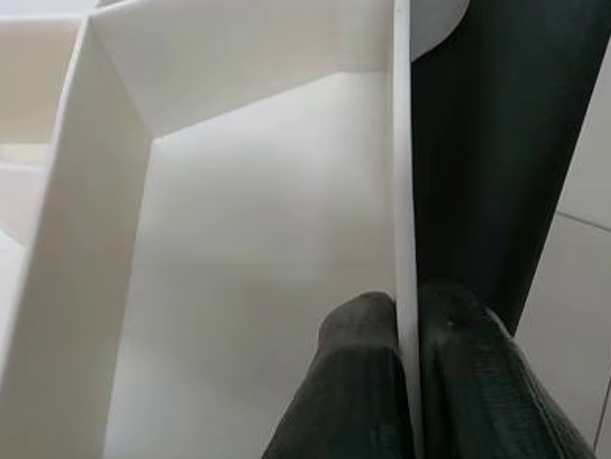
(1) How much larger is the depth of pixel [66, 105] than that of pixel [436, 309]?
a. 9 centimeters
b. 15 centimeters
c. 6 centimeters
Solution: c
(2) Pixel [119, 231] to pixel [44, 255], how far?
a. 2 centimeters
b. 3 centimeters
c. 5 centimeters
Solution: b
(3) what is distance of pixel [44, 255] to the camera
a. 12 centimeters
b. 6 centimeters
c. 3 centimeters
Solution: a
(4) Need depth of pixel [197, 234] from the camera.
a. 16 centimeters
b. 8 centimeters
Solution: a
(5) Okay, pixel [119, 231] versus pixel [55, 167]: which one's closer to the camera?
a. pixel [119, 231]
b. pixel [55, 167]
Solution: b
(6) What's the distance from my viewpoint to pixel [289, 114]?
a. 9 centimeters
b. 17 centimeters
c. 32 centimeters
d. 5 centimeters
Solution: b
